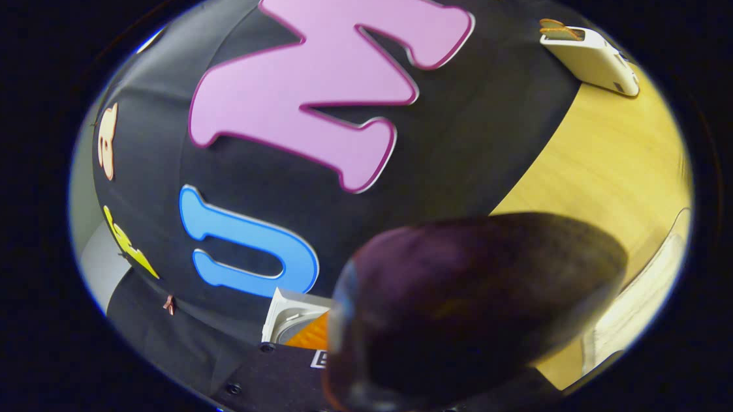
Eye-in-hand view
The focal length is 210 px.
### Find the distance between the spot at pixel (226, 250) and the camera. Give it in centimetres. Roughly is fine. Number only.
33

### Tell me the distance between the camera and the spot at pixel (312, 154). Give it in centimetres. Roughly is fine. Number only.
26

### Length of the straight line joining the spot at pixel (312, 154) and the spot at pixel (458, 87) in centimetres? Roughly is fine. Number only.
23

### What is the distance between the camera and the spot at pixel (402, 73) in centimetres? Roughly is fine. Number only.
21

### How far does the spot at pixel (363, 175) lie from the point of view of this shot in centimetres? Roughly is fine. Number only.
29

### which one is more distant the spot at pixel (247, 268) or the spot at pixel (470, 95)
spot at pixel (247, 268)

